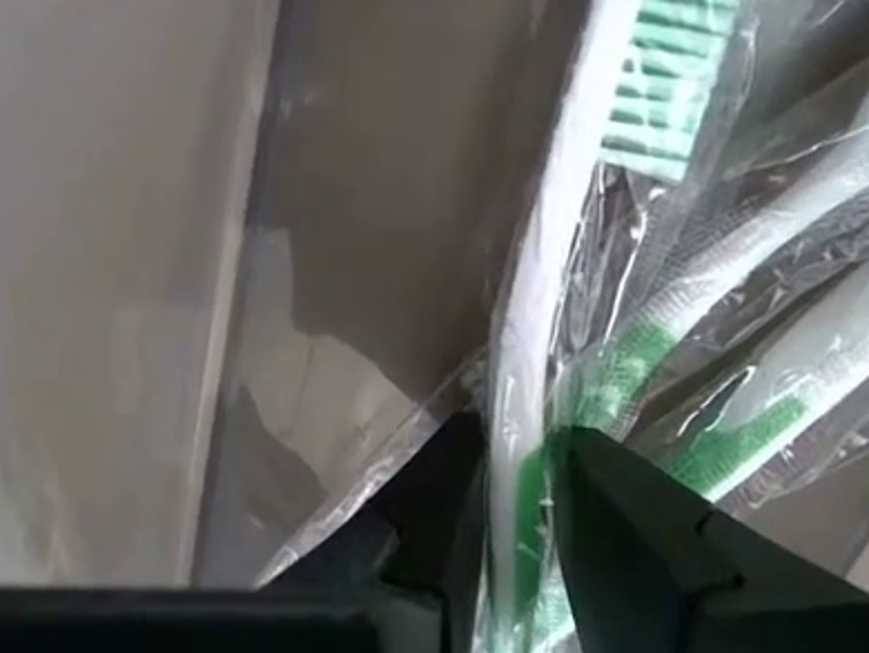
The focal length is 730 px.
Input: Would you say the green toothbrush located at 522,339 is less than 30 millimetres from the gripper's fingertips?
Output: Yes
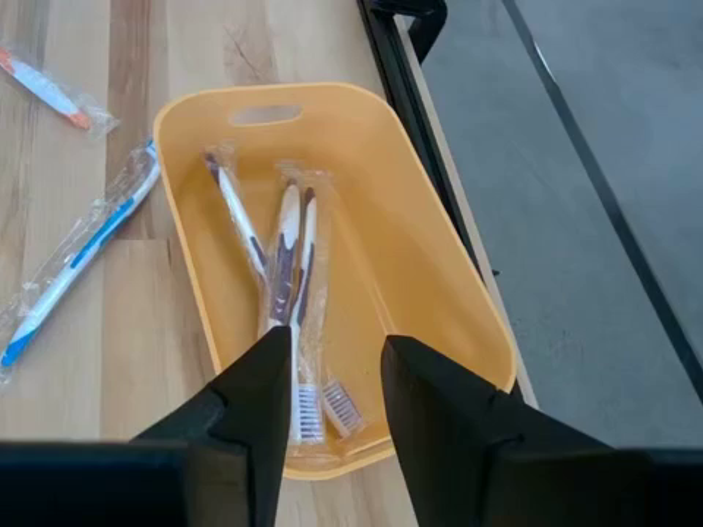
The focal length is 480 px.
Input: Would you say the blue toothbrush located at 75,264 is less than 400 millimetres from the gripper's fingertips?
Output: Yes
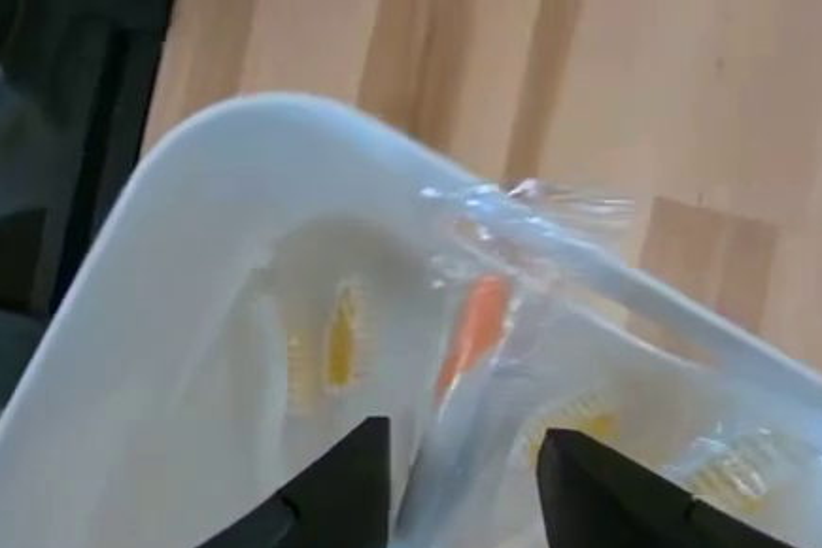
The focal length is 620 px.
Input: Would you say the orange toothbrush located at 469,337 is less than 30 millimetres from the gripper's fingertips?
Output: No
